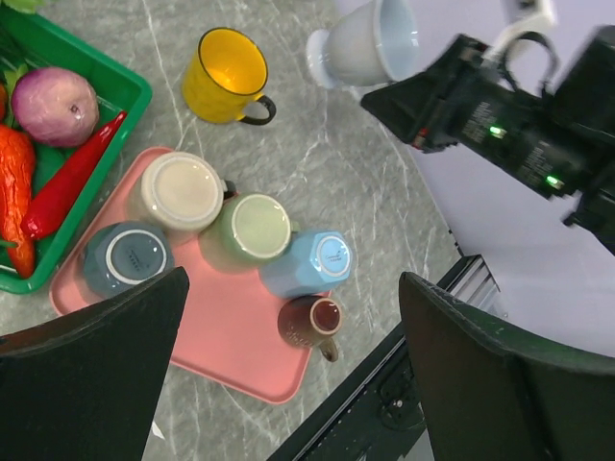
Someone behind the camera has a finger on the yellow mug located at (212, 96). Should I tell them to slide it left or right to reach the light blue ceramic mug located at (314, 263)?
right
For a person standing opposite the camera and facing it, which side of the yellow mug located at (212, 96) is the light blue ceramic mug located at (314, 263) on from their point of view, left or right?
left
